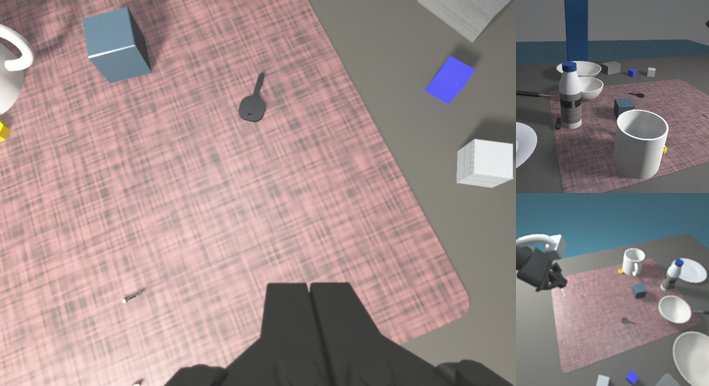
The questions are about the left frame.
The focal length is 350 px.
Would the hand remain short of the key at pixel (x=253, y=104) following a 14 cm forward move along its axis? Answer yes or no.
Yes
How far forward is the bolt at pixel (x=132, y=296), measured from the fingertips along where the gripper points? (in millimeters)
179
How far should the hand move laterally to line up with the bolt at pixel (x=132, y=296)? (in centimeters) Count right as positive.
-11
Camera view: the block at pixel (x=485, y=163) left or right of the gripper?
right
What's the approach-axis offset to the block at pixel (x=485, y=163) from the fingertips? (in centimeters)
20
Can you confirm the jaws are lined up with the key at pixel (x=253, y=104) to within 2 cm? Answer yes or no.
Yes
